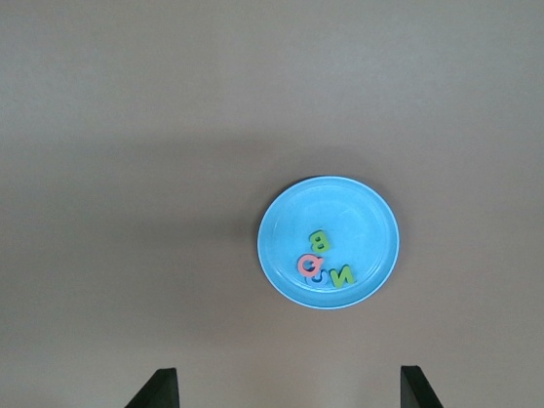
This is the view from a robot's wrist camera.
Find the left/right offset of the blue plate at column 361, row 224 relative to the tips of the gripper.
Right: 0.081 m.

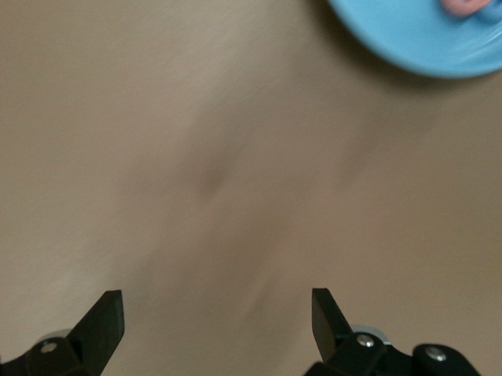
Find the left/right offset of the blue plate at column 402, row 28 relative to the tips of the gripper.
Right: 0.120 m.

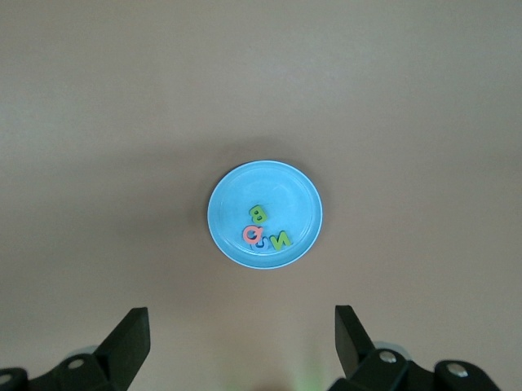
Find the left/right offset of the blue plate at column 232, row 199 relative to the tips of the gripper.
Left: 0.038 m.

